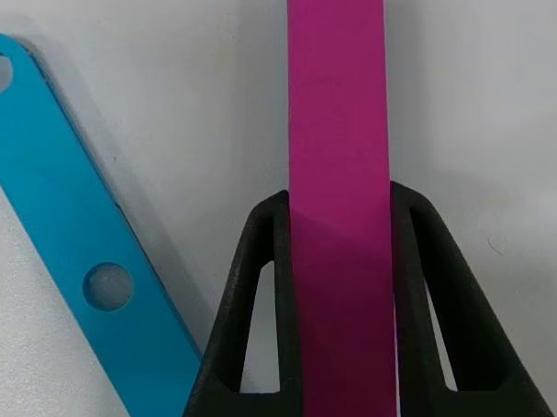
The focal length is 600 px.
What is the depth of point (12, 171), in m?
0.121
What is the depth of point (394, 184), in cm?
12.5
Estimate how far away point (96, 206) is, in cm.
12.3
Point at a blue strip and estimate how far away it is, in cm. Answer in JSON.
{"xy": [16, 120], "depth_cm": 12.3}
